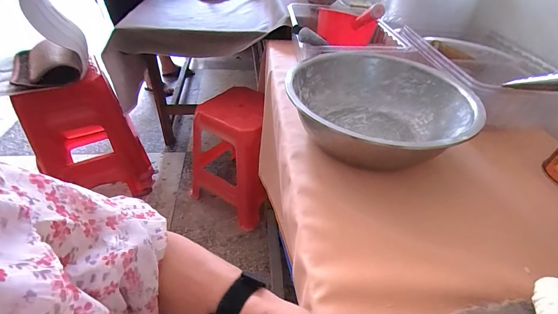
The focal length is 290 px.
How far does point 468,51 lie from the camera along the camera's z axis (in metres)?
0.722

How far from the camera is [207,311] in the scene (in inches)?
10.10

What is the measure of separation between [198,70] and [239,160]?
155.5cm

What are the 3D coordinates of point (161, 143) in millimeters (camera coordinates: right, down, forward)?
(-674, -79, 1648)

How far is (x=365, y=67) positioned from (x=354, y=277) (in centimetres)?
48.1

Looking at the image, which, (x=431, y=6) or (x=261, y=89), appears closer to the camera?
(x=431, y=6)

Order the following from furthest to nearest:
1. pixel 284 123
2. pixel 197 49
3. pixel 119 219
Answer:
pixel 197 49 → pixel 284 123 → pixel 119 219

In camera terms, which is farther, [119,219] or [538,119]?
[538,119]

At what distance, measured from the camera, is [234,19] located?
1165mm

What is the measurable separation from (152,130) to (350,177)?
150.6cm

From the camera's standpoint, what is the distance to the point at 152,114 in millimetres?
1870

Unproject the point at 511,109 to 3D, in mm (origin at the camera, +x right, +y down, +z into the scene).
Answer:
(487, -99, 602)

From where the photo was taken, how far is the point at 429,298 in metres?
0.341

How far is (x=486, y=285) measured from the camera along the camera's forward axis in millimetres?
357

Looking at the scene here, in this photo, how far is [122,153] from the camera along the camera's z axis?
1242mm

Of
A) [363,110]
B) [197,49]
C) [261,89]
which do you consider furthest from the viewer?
[261,89]

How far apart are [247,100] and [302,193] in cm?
80.0

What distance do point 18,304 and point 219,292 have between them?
15.9 cm

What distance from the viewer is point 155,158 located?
1535mm

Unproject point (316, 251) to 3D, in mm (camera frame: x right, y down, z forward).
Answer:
(50, 126, 381)

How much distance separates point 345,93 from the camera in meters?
0.684

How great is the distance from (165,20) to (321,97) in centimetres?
86.6

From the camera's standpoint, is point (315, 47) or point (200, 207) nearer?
point (315, 47)
